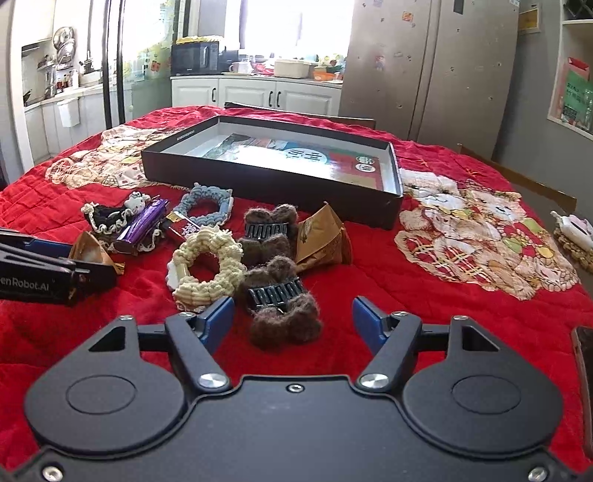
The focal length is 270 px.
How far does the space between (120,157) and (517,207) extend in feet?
2.283

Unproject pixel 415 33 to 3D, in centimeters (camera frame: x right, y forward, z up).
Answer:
(60.0, 100.4, 99.2)

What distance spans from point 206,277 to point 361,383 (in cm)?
16.7

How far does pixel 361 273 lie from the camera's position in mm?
221

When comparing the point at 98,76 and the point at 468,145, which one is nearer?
the point at 468,145

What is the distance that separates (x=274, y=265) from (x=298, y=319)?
4.2 centimetres

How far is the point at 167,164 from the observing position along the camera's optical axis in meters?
0.304

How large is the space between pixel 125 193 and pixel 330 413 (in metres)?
0.341

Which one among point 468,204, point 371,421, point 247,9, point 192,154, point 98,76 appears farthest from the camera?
point 98,76

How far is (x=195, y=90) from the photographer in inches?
71.23

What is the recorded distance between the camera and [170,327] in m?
0.079

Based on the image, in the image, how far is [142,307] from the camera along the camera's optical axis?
0.531 ft

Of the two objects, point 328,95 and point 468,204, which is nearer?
point 468,204

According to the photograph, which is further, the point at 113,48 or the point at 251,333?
the point at 113,48

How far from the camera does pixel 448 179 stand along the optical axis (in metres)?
0.417

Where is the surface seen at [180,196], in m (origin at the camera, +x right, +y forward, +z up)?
(-0.132, 0.297, 0.042)

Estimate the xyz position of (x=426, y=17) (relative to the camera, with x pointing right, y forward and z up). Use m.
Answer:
(0.652, 0.936, 1.070)

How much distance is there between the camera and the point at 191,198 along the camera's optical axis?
27.0 centimetres

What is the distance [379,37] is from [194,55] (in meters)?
1.362

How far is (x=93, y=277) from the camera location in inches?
5.78

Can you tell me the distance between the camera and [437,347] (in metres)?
0.083

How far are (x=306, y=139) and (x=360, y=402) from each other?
17.72 inches

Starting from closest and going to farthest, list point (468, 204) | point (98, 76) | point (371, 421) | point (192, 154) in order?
1. point (371, 421)
2. point (468, 204)
3. point (192, 154)
4. point (98, 76)
